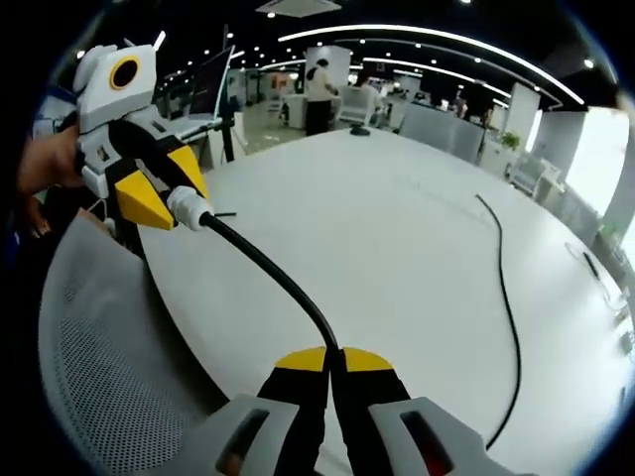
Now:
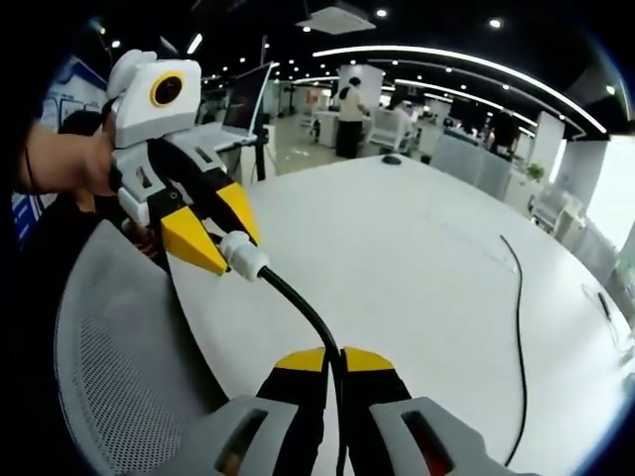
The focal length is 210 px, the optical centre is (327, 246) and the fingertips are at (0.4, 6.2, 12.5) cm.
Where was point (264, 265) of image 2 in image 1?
[206, 211]
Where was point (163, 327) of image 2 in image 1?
[143, 316]
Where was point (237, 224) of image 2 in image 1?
[186, 182]
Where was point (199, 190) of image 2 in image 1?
[153, 157]
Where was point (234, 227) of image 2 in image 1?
[182, 184]
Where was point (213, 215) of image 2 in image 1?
[162, 175]
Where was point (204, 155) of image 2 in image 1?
[159, 126]
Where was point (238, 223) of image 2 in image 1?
[187, 181]
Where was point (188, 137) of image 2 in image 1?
[145, 114]
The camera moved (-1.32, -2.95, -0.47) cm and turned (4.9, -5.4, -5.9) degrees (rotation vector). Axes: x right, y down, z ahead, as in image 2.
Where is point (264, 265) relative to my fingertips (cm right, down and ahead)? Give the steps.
Match in image 1: (206, 211)
Lens distortion: too large to triangulate
Depth by eye ≈ 10.8 cm
Right of the camera ≈ -3.4 cm
Down from the camera ≈ 1.0 cm
From the fingertips = (right, down, depth) - fingertips = (-3.4, 1.0, 10.8) - (0.4, 6.2, 12.5) = (-3.8, -5.2, -1.7) cm
Would closing now pinch that exact spot? no
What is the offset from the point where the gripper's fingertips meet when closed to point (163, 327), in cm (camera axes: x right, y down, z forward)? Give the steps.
Match in image 1: (143, 316)
Lens distortion: too large to triangulate
Depth by eye ≈ 21.6 cm
Right of the camera ≈ -23.6 cm
Down from the camera ≈ 11.6 cm
From the fingertips = (right, down, depth) - fingertips = (-23.6, 11.6, 21.6) - (0.4, 6.2, 12.5) = (-24.0, 5.4, 9.1) cm
Would closing now pinch that exact spot? no
